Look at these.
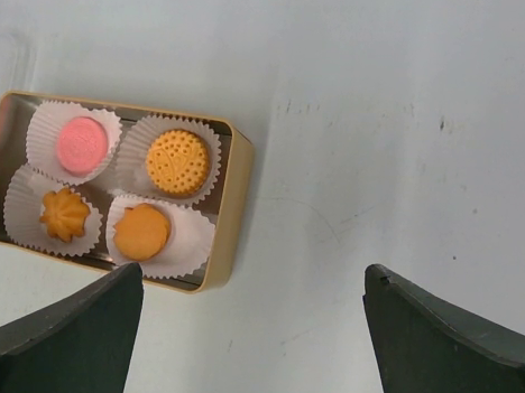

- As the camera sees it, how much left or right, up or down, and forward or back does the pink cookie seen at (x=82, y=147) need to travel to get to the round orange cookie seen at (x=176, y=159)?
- 0.079 metres right / 0.013 metres down / 0.024 metres back
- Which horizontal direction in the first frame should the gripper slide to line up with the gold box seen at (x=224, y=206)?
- Left
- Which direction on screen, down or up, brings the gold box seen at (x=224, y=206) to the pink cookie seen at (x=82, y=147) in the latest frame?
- Up
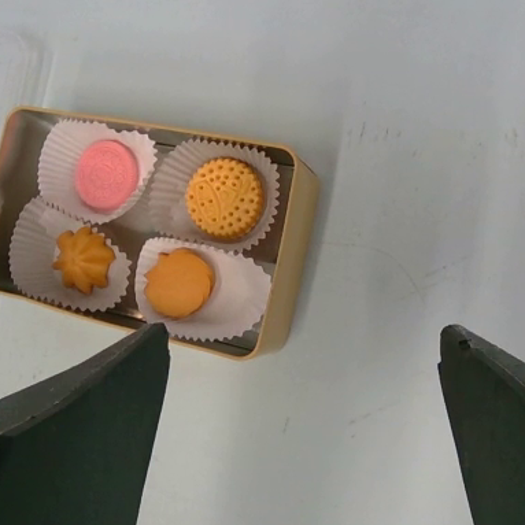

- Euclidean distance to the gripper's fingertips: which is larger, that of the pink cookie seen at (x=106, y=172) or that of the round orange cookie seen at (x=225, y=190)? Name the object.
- The pink cookie
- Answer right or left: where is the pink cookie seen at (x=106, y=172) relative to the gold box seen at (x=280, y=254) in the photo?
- Left
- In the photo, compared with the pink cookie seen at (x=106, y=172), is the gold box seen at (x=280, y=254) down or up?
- Down
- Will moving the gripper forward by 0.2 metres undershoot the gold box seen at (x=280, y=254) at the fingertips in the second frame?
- No
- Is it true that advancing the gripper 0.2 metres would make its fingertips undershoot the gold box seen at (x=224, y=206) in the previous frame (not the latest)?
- No
